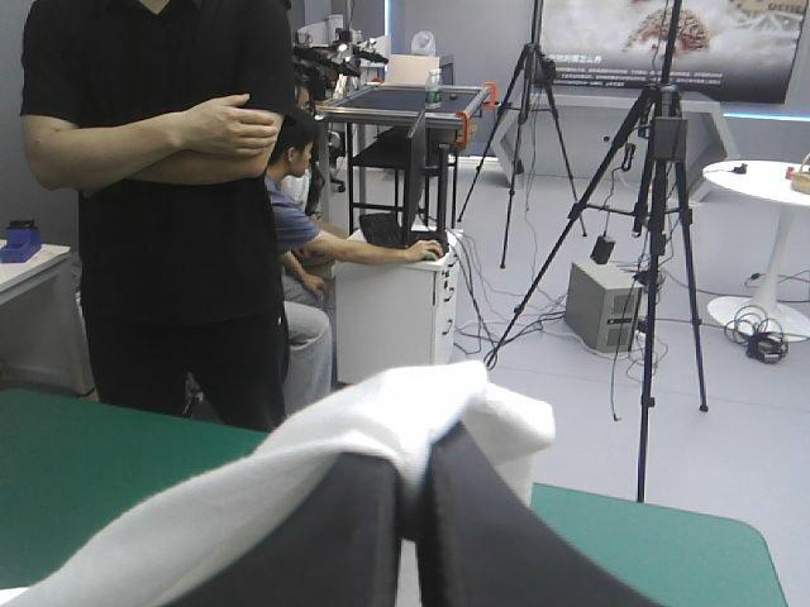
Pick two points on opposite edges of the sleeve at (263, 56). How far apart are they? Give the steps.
Actual span ≈ 9.4 cm
Edge pixels: (241, 56), (290, 56)
Span in pixels = 290 - 241 = 49 px
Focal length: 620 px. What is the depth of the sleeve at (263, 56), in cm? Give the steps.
Depth = focal length * actual span / span in pixels = 620 * 9.4 / 49 = 118.9 cm
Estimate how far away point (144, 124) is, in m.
0.981
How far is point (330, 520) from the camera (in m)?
0.076
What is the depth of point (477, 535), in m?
0.074
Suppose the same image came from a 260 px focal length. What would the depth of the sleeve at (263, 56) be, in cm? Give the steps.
Depth = focal length * actual span / span in pixels = 260 * 9.4 / 49 = 49.9 cm
